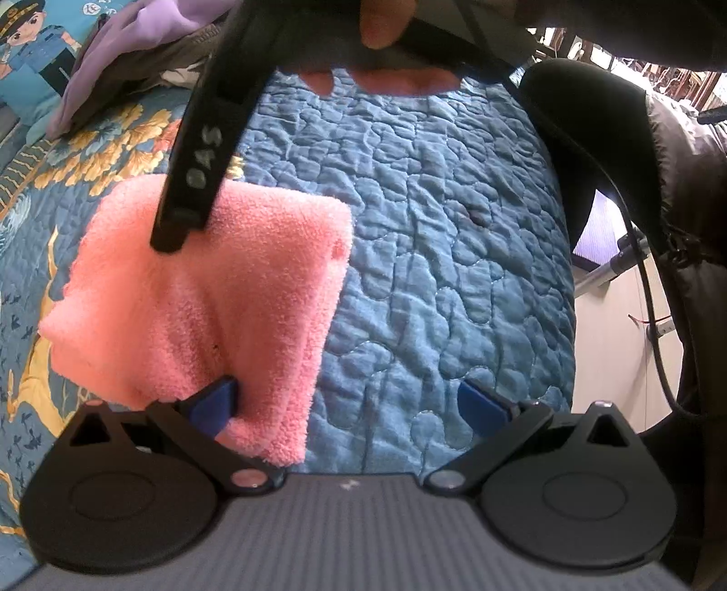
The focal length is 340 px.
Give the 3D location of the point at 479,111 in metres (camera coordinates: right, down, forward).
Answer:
(0.129, -0.181, 0.274)

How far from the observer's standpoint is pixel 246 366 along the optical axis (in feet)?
0.462

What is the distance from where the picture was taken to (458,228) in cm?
21.1

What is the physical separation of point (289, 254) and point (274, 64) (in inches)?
3.28

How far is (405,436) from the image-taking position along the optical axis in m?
0.156

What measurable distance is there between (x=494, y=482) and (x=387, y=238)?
166mm

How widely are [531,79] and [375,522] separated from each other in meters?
0.407

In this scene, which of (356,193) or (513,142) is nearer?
(356,193)

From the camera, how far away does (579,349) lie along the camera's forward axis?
57.4 cm

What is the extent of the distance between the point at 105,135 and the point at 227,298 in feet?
0.958

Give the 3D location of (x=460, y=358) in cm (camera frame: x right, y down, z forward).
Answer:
(6.1, 3.3, 17.4)

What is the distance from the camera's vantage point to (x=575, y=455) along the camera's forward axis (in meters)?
0.056

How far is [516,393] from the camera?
170 mm

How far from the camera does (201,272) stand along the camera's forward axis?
0.479 ft

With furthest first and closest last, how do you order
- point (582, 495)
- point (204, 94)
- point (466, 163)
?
point (466, 163)
point (204, 94)
point (582, 495)

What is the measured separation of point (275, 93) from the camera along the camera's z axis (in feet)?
0.898

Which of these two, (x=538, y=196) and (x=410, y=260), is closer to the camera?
(x=410, y=260)

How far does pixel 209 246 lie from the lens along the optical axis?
147mm

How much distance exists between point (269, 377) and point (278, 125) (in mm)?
211

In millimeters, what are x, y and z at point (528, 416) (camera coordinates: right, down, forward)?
(53, 35, 84)

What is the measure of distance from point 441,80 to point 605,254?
77.7 centimetres

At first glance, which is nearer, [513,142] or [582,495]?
[582,495]

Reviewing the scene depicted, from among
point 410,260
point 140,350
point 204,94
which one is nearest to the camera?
point 204,94
